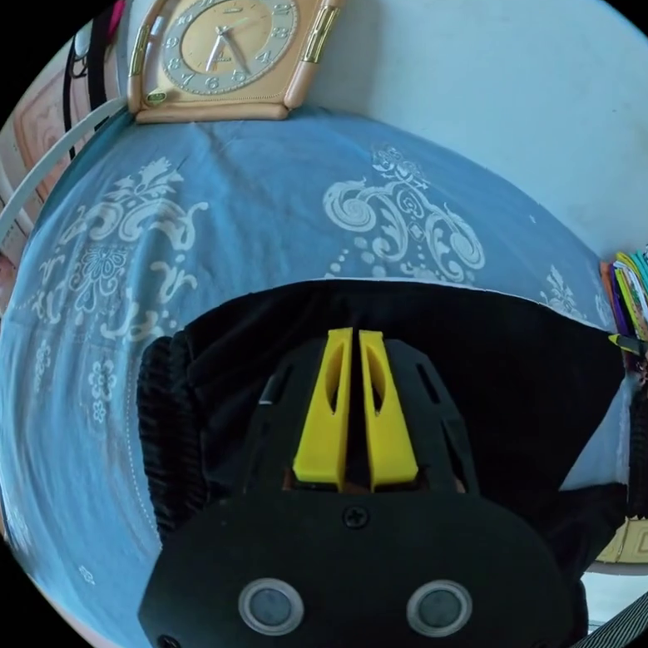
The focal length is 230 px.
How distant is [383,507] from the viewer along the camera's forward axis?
0.044 metres

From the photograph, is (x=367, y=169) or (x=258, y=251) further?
(x=367, y=169)

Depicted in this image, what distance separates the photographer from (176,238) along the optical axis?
8.06 inches

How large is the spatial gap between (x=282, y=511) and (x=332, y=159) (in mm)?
370

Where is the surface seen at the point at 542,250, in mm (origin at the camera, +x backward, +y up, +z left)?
(-329, 161, -435)

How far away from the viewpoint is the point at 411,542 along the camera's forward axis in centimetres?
3.5

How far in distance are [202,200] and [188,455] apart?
0.806 ft

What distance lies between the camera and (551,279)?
11.93 inches

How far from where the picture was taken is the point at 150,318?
0.564 ft

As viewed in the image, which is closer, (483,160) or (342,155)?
(342,155)

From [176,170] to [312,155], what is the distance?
18.5 centimetres

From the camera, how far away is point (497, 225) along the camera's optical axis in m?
0.312

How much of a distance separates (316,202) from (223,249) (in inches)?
4.58

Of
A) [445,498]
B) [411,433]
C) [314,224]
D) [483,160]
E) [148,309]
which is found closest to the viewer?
[445,498]

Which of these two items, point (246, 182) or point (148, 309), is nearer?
point (148, 309)

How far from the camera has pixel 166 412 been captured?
0.407 ft

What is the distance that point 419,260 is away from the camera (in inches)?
9.60

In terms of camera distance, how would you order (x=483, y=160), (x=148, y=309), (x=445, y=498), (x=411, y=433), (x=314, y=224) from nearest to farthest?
(x=445, y=498) < (x=411, y=433) < (x=148, y=309) < (x=314, y=224) < (x=483, y=160)

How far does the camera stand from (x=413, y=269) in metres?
0.238

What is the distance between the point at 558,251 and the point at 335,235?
0.550 meters

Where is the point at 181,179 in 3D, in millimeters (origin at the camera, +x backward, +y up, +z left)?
(-234, 180, 181)

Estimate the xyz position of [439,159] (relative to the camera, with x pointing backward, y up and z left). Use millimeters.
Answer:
(-357, 327, -212)

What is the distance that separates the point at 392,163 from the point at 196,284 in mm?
328
